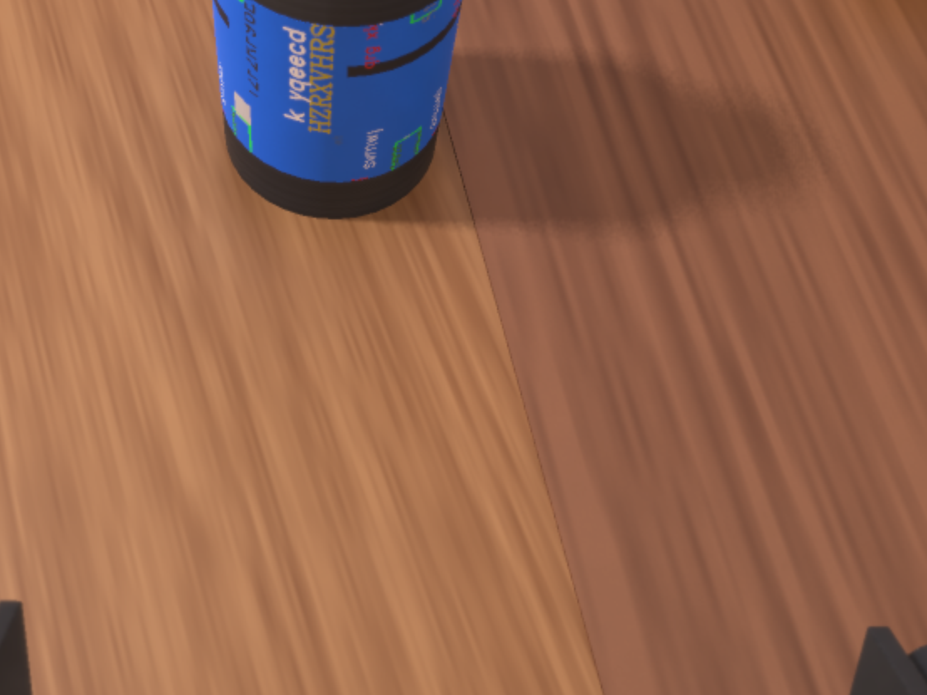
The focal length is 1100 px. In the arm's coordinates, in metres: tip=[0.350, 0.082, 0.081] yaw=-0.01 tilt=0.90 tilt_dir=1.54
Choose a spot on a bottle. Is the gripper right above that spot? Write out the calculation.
Bottle: at (335, 64)
Spot straight below the gripper: below the image
Gap right in the image ≈ -0.015 m
Gap up in the image ≈ 0.123 m
Image right, in the arm's axes = (cos(yaw), sin(yaw)) = (cos(-0.01), sin(-0.01)) = (1.000, -0.010)
Image up, in the arm's axes = (-sin(yaw), cos(yaw)) = (0.010, 1.000)
Move = gap right × image right + gap up × image up = -0.015 × (1.000, -0.010) + 0.123 × (0.010, 1.000) = (-0.014, 0.123) m
Target = tip + move = (0.350, 0.082) + (-0.014, 0.123) = (0.336, 0.205) m
Length of the move = √((-0.014)² + 0.123²) = 0.124 m
Lined up (within 0.02 m)? 0.124 ≥ 0.02, so no
